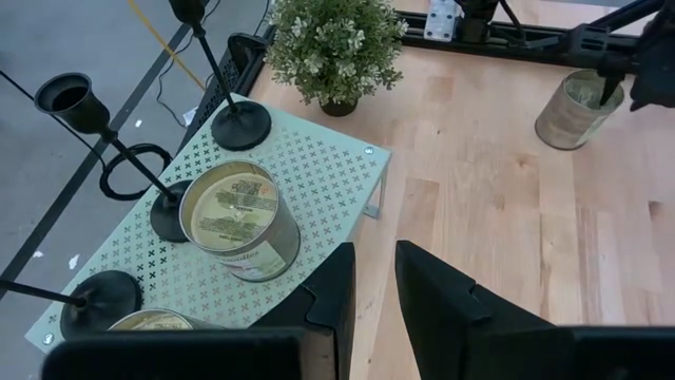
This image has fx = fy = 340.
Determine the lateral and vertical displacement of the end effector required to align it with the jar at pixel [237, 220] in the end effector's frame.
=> Left 0.089 m; down 0.053 m
